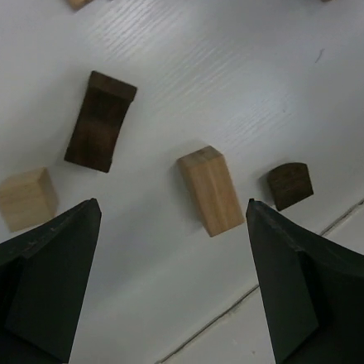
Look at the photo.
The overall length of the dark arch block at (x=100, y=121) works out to 59 mm.
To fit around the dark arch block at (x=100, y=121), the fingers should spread 28 mm.
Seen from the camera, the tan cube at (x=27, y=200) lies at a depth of 207 mm.
